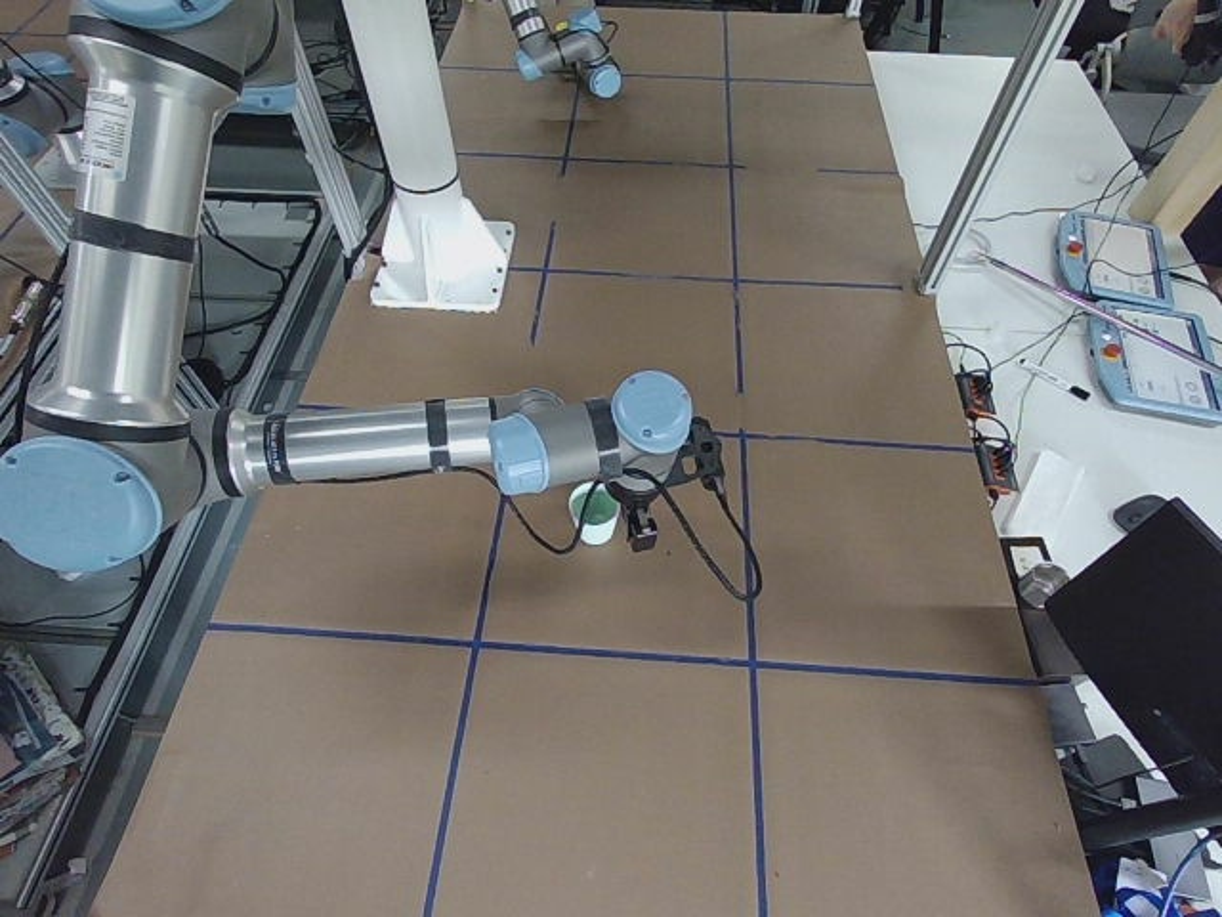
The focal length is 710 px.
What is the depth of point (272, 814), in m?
0.897
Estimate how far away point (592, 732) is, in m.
0.954
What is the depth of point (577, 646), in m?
1.019
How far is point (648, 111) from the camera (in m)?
1.847
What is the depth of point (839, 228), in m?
1.570
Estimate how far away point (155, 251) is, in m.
0.556
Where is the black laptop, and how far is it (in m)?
(1140, 629), 0.841 m
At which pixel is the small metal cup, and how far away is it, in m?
(1039, 583), 1.088 m
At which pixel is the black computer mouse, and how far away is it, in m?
(1133, 512), 1.220 m
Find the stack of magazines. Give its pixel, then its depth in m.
(41, 744), 1.519 m
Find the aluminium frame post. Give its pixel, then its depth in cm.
(991, 163), 118.3 cm
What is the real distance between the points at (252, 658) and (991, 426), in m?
1.347
